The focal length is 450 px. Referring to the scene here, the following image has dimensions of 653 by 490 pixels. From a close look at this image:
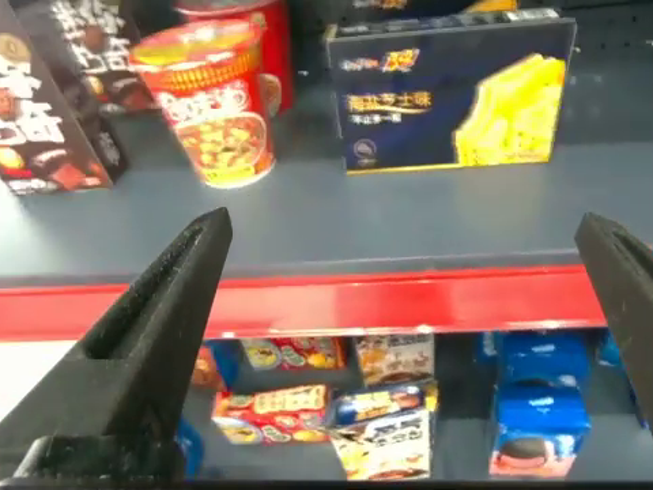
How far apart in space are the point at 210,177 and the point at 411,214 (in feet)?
0.529

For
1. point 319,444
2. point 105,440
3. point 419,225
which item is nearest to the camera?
point 105,440

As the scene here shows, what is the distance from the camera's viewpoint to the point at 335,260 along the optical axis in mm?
285

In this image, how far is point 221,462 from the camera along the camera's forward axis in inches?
23.67

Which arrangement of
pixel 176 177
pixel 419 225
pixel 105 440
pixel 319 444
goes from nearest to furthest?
pixel 105 440 → pixel 419 225 → pixel 176 177 → pixel 319 444

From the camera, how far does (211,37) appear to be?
0.324m

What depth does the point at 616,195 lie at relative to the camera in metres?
0.296

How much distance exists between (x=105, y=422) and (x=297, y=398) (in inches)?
20.57

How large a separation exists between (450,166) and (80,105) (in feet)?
0.937

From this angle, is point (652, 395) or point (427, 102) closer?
point (652, 395)

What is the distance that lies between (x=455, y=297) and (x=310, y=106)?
266 mm

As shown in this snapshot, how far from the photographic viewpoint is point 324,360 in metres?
0.652

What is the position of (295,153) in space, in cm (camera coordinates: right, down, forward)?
(-2.4, -7.9, 39.1)

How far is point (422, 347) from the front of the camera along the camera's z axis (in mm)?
573

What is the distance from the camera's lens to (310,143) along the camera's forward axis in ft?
1.313

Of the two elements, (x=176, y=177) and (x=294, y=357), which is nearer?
(x=176, y=177)

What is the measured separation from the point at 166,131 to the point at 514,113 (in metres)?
0.322

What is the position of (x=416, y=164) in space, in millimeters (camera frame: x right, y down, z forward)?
(71, -62, 342)

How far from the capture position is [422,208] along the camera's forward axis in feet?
1.025

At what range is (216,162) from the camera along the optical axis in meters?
0.347

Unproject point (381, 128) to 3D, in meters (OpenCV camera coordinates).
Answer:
(0.041, -0.085, 0.326)

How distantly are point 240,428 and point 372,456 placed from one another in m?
0.180

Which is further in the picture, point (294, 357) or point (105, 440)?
point (294, 357)
